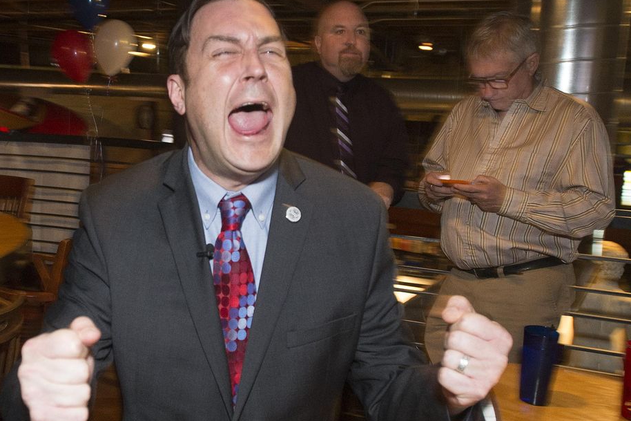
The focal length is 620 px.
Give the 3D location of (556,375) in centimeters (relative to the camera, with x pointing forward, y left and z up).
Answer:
(168, -66, -45)

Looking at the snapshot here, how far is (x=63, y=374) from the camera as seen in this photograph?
35.5 inches

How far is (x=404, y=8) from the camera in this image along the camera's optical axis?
8.16m

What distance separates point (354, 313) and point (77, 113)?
43.9 ft

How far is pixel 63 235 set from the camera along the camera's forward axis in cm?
702

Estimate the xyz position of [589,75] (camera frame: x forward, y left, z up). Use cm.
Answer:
(378, -167, 82)

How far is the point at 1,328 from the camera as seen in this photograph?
227 centimetres

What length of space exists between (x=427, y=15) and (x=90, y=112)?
25.9 ft

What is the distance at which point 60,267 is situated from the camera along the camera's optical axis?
350 centimetres

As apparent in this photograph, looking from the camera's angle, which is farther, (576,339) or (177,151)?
(576,339)

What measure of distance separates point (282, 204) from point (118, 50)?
5.48 meters

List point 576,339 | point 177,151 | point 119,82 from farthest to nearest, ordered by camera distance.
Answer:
point 119,82 > point 576,339 > point 177,151

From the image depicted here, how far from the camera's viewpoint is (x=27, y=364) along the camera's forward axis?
92cm

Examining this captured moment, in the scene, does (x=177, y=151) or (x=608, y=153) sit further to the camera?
(x=608, y=153)

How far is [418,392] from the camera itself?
1.20 meters

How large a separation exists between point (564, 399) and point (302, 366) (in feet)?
2.28

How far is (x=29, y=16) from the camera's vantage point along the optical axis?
34.1 feet

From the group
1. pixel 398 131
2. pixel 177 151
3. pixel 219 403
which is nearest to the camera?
pixel 219 403

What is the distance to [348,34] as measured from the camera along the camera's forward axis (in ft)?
9.07

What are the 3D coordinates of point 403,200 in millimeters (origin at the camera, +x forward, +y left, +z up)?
(3068, -437, 48)

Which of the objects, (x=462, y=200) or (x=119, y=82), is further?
(x=119, y=82)

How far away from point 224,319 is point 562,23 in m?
3.36

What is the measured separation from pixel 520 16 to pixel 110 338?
2106 mm
